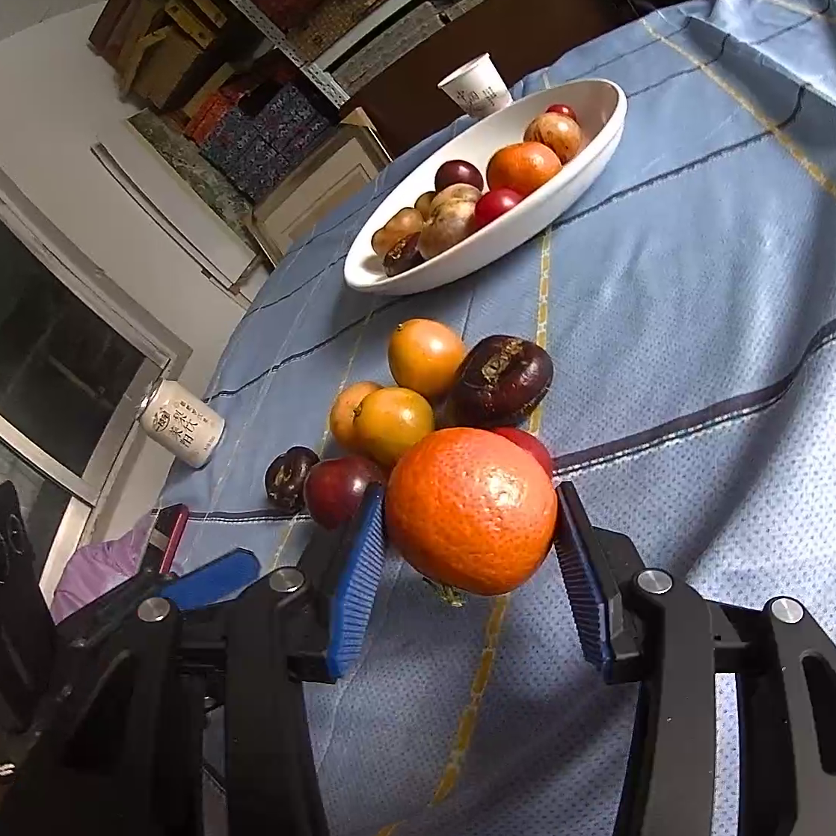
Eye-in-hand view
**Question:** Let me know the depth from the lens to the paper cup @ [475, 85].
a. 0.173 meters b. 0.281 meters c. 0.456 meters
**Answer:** c. 0.456 meters

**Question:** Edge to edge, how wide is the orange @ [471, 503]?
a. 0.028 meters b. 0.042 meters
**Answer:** b. 0.042 meters

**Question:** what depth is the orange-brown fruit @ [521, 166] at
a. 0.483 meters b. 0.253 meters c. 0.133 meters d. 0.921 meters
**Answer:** b. 0.253 meters

